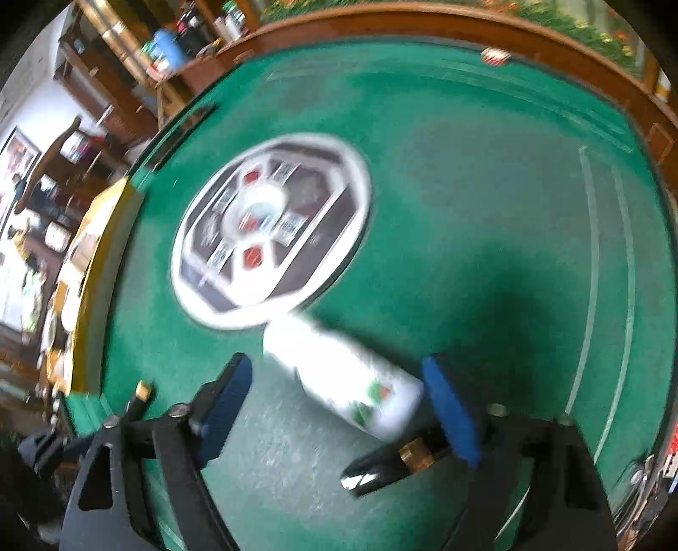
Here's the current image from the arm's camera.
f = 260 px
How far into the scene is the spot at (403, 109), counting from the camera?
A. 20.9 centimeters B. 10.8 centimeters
A.
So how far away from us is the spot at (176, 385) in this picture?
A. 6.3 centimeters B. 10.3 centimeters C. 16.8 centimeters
C.
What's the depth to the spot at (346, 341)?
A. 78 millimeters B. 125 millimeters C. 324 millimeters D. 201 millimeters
B.
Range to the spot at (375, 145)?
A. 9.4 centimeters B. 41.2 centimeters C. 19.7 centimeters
C.
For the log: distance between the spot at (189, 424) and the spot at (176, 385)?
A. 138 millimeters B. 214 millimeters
A.
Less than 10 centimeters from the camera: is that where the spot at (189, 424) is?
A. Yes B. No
A.
